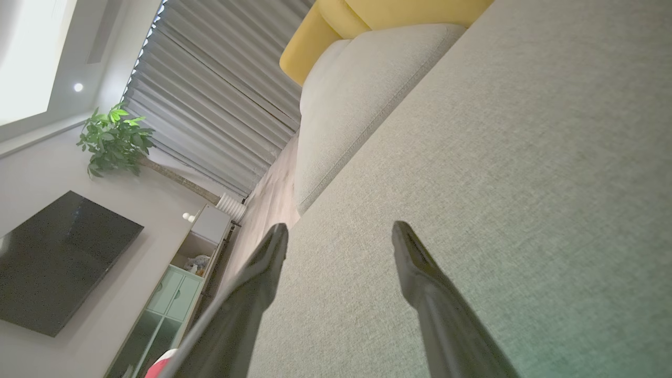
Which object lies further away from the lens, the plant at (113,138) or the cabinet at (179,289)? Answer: The plant
